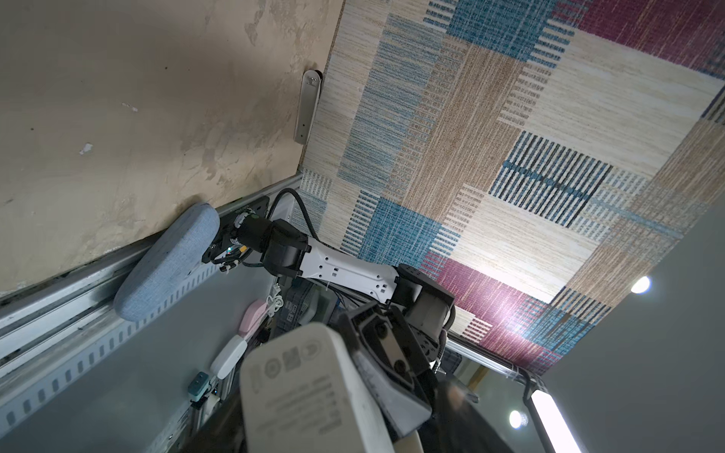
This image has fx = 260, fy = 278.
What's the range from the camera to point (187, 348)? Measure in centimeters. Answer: 48.8cm
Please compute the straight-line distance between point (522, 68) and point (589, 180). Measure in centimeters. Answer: 29.5cm
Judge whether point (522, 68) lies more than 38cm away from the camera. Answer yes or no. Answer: yes
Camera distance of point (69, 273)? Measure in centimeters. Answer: 22.5cm
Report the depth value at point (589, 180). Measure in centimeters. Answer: 63.9cm
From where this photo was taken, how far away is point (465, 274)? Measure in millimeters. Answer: 778mm
